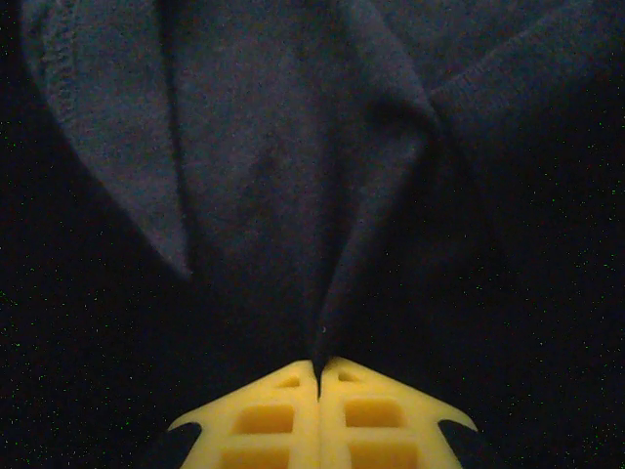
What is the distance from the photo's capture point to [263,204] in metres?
0.102

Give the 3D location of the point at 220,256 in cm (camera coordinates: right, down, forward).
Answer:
(-2.5, 0.6, 10.3)

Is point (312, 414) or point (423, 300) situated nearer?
point (312, 414)

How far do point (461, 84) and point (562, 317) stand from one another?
0.192 feet

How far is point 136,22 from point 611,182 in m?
0.128

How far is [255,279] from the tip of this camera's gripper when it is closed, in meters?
0.030

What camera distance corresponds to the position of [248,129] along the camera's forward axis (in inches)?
4.11

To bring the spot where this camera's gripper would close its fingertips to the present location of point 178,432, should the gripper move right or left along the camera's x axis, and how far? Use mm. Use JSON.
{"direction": "left", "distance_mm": 23}

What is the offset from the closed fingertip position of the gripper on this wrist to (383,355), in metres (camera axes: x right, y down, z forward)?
(0.017, -0.005, 0.004)

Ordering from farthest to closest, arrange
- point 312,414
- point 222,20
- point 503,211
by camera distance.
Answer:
point 222,20, point 503,211, point 312,414

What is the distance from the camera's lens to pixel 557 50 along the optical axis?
0.081 meters

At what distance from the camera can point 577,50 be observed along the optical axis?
0.080m

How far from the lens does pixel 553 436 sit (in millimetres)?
92

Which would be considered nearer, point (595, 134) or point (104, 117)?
point (595, 134)

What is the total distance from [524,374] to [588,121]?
6.0cm

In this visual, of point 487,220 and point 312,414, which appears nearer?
point 312,414

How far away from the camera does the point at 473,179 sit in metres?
0.088

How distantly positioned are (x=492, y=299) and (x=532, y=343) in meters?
0.014

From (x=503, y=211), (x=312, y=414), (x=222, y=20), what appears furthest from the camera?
(x=222, y=20)

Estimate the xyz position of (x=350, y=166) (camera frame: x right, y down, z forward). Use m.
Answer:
(0.009, -0.017, 0.097)

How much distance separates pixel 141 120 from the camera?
10.6 centimetres

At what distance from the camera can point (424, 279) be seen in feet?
0.306

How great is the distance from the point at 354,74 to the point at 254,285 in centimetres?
6.0

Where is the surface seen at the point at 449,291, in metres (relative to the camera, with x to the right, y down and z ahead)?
(0.033, 0.014, 0.093)

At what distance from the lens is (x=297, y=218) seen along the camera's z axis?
9.9cm

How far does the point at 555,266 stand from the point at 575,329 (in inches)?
0.63
